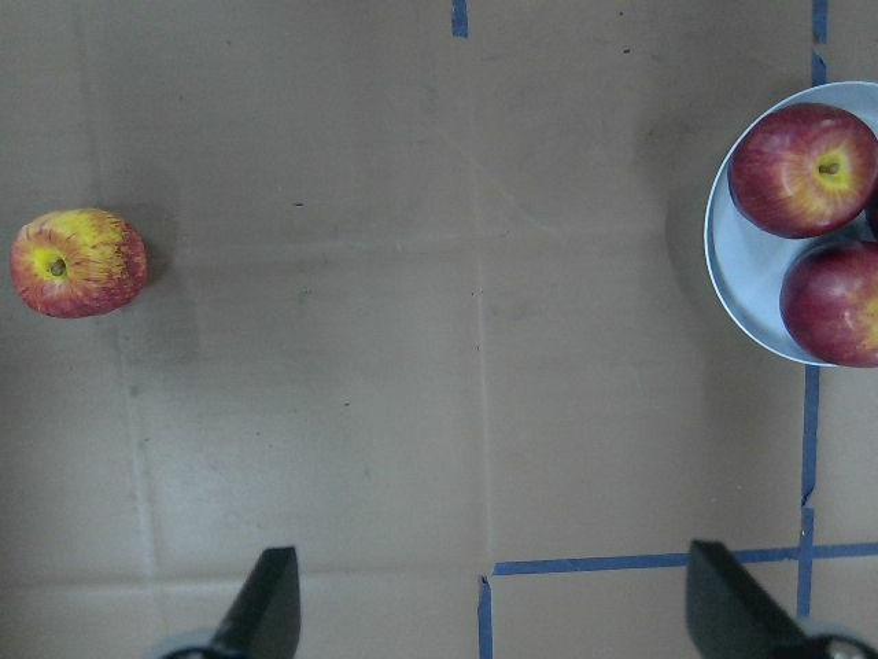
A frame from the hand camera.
Q: The plate at (748,260) would vanish from the frame earliest under a pan in which direction, right or left?
A: left
Q: If this photo were flipped left-to-right, on which side would the apple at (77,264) appear, right or left?
A: right
Q: From which side should air be blown at the plate at (748,260) to move it away from the photo's middle, left or right?
A: left
